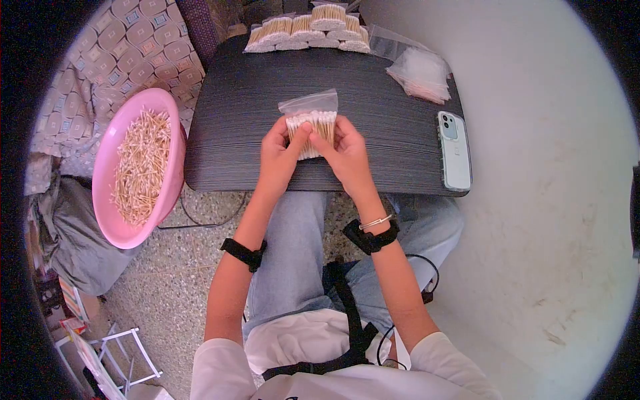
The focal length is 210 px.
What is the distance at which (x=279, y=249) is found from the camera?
1.135 feet

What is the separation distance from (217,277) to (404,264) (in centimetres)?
30.3

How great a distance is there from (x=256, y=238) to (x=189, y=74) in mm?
465

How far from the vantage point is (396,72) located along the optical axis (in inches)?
13.39

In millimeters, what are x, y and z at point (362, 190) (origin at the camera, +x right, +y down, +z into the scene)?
(40, -31, 299)

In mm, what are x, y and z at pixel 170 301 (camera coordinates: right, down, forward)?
(-835, 454, 707)

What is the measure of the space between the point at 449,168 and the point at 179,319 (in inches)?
49.88

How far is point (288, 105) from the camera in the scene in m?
0.234

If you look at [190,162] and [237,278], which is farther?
[190,162]

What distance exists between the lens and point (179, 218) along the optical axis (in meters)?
0.738

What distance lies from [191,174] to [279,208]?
187 mm

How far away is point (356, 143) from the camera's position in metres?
0.279

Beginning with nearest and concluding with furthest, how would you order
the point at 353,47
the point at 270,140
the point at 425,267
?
1. the point at 270,140
2. the point at 353,47
3. the point at 425,267

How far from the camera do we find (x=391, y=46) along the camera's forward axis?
344 mm

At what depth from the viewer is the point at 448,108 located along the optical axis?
13.81 inches

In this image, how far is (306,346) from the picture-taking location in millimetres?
320

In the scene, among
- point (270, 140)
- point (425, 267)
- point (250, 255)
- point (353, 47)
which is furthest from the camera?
point (425, 267)

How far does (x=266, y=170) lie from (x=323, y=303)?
298 millimetres

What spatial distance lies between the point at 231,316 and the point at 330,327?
0.660 ft

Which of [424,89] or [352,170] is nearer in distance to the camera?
[352,170]

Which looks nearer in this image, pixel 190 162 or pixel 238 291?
pixel 238 291

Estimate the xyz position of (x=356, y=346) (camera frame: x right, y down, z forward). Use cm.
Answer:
(4.1, 26.1, 33.2)

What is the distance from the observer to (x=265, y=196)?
27.4cm
